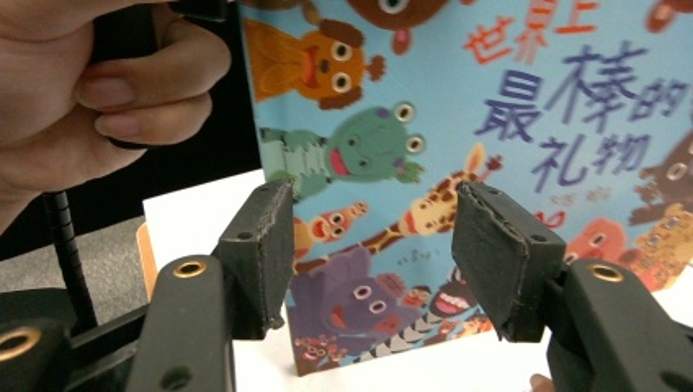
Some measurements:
**Please report the distance between the lens and point (442, 151). Report lengths in mm.**
150 millimetres.

**Please report the distance between the lens and point (303, 66). Report lengths in mm.**
120 millimetres.

**Please report the distance between the lens and point (178, 294). Report lengths in mm.**
62 millimetres.

**Please report the distance between the lens and point (340, 236). Report lengths in mm.**
160 millimetres.

**Please report the distance between the lens and point (496, 139). Report lengths in mm.**
153 millimetres.

